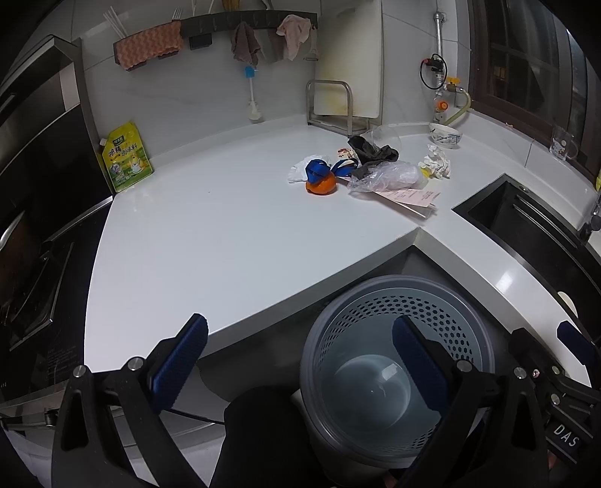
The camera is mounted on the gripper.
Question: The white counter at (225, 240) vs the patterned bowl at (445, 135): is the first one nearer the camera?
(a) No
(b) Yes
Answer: b

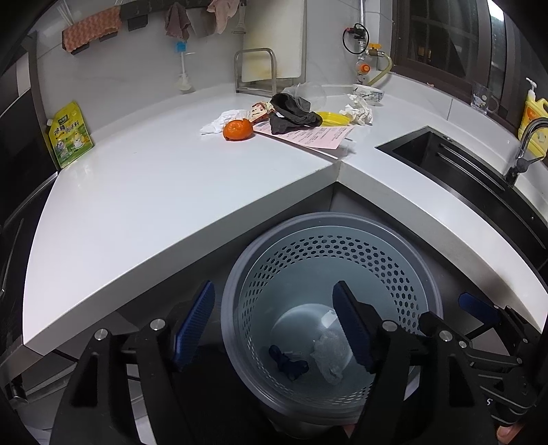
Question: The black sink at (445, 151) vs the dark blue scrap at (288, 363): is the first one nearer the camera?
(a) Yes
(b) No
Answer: b

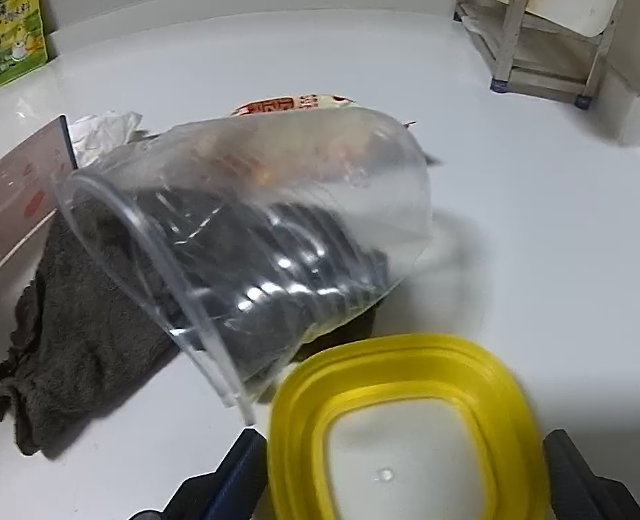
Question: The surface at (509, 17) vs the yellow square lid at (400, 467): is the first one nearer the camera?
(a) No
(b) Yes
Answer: a

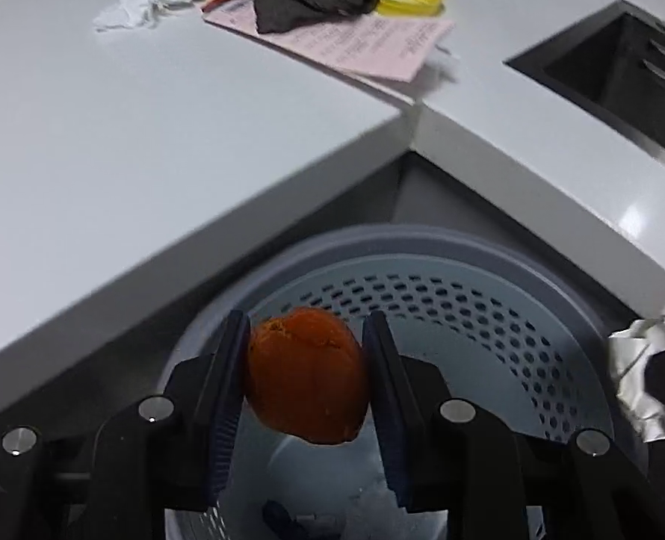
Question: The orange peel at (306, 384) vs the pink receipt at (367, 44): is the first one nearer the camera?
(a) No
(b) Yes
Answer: b

